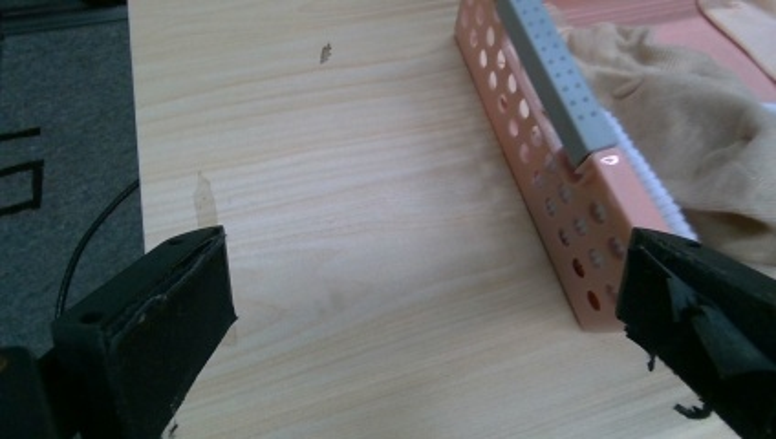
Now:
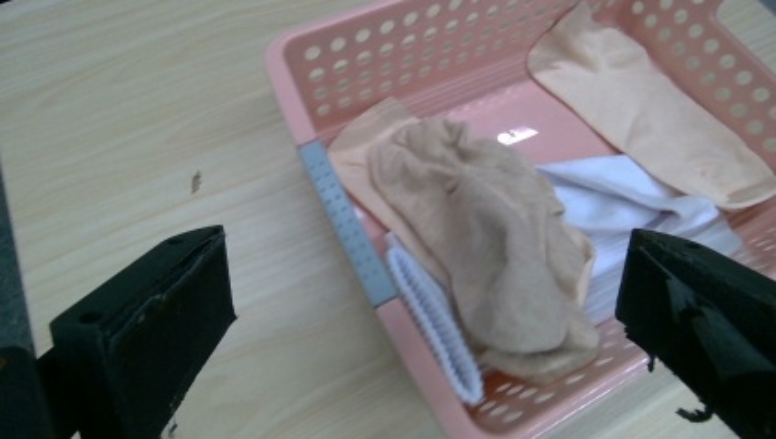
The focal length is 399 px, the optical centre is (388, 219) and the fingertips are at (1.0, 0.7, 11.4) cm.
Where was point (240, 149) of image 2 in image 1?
[376, 29]
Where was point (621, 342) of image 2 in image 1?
out of view
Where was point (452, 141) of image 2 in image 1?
[631, 44]
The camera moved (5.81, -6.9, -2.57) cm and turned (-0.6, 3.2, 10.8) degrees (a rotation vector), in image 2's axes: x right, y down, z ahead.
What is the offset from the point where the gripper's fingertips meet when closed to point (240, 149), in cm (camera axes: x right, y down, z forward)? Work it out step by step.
In image 1: (376, 29)
Lens distortion: small
With the camera's turn undone = (376, 29) rotated by (0.6, -3.2, -10.8) degrees = (317, 31)
Shift in y = 31 - 149 = -118 px
Pixels from centre = 31 - 219 = -188 px
Depth = (focal length * move down - pixels from centre * move ahead) / shift = (399 * (-6.9) - (-188) * (-2.57)) / (-118) = (-2753.1 - 483.16) / (-118) = -3236.26 / (-118) = 27.4 cm
Right of the camera = (x - centre x) * depth / focal length = (240 - 388) * 27.4 / 399 = -10.2 cm
Down from the camera = (y - centre y) * depth / focal length = (149 - 219) * 27.4 / 399 = -4.8 cm
From the fingertips = (right, down, depth) - fingertips = (-10.2, -4.8, 27.4) - (1.0, 0.7, 11.4) = (-11.2, -5.5, 16.0) cm
Between the fingers? no
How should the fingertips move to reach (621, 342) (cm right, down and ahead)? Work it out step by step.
In image 1: out of view, so can't triangulate
Depth: about 17.4 cm
Right of the camera = (x - centre x) * depth / focal length = (621 - 388) * 17.4 / 399 = 10.2 cm
Down from the camera = (y - centre y) * depth / focal length = (342 - 219) * 17.4 / 399 = 5.4 cm
From the fingertips = (right, down, depth) - fingertips = (10.2, 5.4, 17.4) - (1.0, 0.7, 11.4) = (9.2, 4.7, 6.0) cm
Between the fingers? no
